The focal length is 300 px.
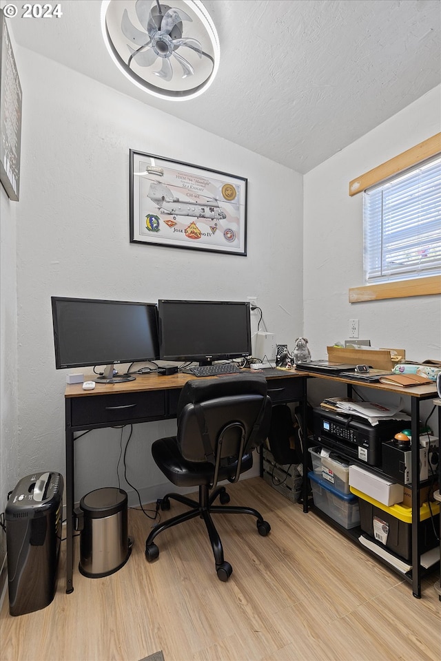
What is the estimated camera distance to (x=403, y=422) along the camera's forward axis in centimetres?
160

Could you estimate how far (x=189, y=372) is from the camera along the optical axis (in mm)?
1868

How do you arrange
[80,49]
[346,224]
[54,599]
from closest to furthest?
[54,599], [80,49], [346,224]

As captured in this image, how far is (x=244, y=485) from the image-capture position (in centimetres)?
231

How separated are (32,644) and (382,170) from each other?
297 cm

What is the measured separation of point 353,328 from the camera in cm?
223

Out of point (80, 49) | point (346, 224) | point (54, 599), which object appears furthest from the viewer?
point (346, 224)

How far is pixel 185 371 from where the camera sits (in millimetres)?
1936

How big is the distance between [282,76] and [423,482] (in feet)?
7.42

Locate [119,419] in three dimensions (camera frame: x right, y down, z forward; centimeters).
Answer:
(-49, 43, 146)

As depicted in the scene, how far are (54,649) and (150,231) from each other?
2102 millimetres

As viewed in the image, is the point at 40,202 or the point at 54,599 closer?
the point at 54,599

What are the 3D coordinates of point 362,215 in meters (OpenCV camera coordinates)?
(1.02, -0.82, 2.17)

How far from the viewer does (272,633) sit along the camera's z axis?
117 centimetres

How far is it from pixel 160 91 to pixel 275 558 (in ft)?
8.38

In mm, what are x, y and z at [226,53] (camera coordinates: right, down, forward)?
(32, -1497, 1631)

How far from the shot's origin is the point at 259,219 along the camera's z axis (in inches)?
98.3

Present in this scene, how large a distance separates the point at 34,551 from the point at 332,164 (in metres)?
3.01

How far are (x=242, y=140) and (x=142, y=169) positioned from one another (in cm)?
84

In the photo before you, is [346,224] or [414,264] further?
[346,224]

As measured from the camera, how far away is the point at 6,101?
1.32 metres

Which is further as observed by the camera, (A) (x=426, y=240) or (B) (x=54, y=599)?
(A) (x=426, y=240)

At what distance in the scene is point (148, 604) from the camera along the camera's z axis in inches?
51.3
